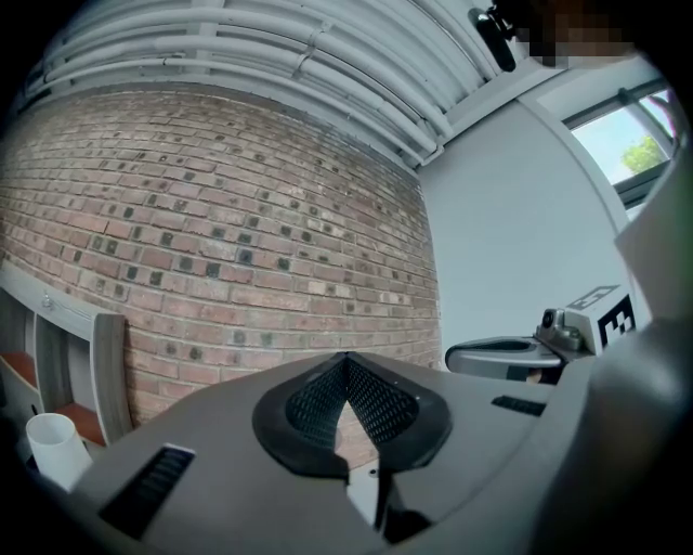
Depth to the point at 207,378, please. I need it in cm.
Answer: 30.9 cm.
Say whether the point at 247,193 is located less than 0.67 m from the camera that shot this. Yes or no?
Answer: Yes.
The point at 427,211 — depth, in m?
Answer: 1.123 m.
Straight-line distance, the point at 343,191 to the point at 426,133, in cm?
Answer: 81.1 cm.
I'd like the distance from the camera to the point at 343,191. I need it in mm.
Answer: 709 mm.
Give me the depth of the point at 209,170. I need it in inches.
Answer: 16.1 in.
